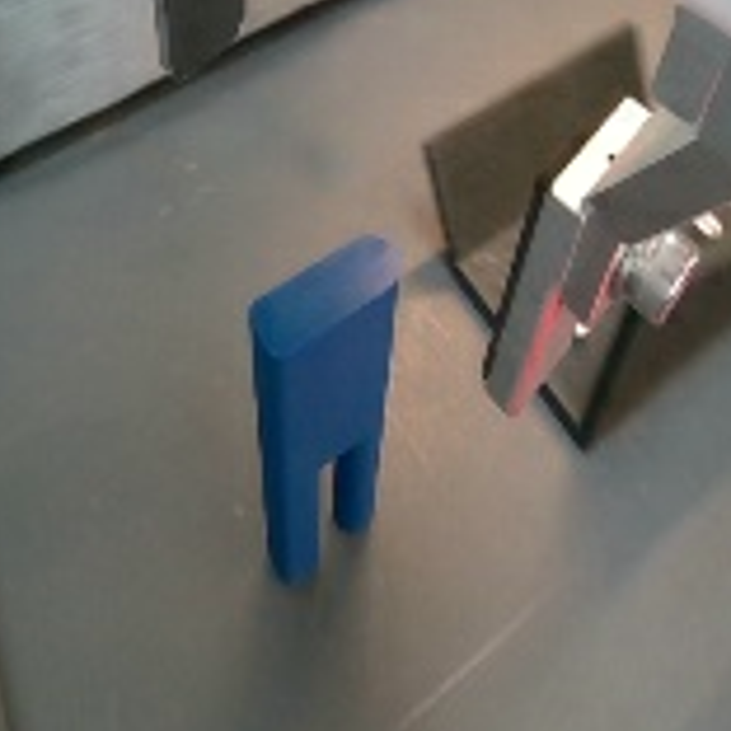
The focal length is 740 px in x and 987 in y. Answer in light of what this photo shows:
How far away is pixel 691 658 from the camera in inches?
9.86

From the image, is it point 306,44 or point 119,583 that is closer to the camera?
point 119,583

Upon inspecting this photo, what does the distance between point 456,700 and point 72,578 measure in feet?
0.433

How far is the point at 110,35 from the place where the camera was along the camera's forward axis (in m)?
0.339

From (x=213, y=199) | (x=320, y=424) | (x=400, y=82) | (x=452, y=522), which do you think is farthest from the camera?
(x=400, y=82)

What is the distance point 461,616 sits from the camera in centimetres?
25.1

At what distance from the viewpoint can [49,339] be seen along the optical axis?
0.954 feet

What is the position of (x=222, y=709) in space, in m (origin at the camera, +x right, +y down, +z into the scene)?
(-0.045, 0.082, 0.232)

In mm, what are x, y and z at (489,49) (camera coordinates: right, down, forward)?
(65, -125, 389)

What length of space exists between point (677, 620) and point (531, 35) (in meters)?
0.242

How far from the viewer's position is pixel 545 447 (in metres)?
0.283

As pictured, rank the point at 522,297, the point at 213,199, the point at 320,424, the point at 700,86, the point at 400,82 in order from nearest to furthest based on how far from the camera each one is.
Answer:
the point at 700,86 < the point at 522,297 < the point at 320,424 < the point at 213,199 < the point at 400,82

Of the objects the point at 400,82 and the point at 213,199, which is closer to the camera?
the point at 213,199

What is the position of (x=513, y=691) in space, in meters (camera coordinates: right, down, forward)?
(0.047, 0.078, 0.241)

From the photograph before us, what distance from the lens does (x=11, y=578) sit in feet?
0.805

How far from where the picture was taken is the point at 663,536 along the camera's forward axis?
0.883ft

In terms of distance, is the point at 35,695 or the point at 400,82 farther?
the point at 400,82

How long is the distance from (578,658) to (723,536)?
0.067m

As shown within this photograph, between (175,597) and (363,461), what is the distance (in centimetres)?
7.5

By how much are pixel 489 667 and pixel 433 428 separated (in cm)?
6.9

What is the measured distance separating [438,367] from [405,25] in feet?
0.561

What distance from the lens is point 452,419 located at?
0.286 metres

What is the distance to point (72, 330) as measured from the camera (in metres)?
0.293
